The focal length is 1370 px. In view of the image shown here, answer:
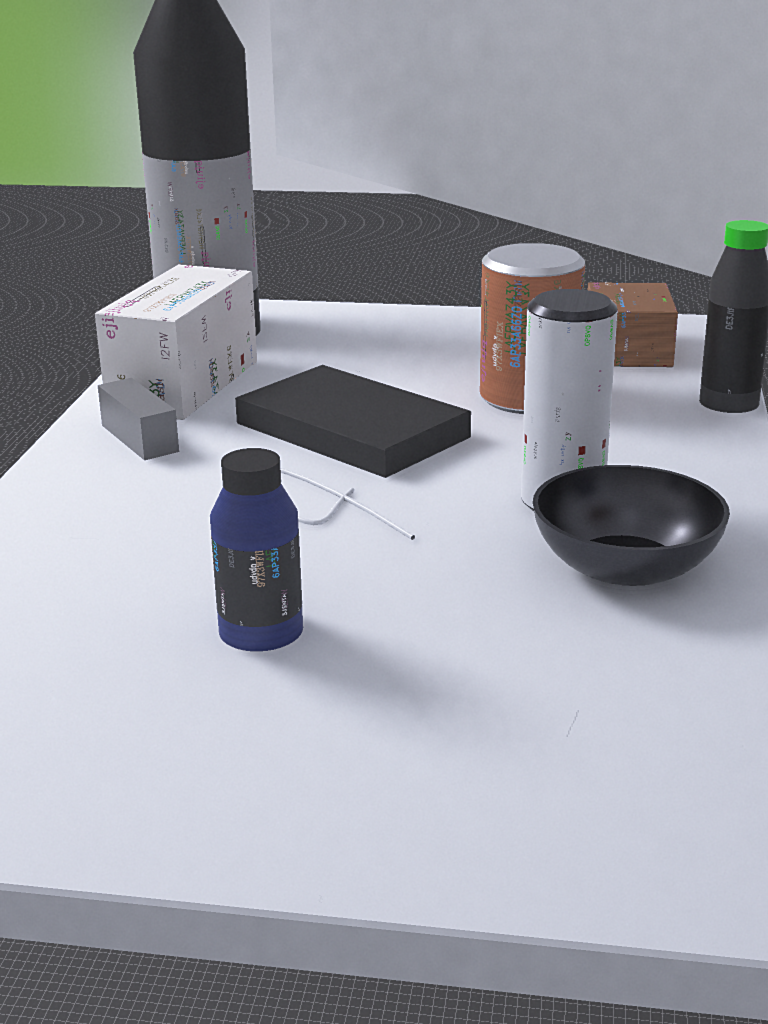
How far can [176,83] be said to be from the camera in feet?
3.450

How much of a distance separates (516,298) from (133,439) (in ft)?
0.938

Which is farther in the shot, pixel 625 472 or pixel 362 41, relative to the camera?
pixel 362 41

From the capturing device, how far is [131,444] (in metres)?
0.953

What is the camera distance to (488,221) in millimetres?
5008

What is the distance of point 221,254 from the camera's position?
3.658 feet

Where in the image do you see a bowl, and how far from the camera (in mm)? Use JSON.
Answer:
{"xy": [630, 521], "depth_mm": 824}

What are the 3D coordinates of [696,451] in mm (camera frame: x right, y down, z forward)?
(215, -42, 940)

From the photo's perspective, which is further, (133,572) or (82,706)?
(133,572)

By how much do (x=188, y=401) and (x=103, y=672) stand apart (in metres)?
0.347

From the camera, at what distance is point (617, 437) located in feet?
3.162

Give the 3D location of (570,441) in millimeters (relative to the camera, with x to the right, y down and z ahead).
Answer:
(112, -42, 822)

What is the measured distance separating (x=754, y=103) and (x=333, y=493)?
3551 millimetres

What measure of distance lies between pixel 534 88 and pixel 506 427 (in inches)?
158.56

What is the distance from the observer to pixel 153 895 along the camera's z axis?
0.551m

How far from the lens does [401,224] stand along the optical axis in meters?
4.987

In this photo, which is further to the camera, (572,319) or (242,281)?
(242,281)

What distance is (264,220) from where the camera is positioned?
5.066 meters
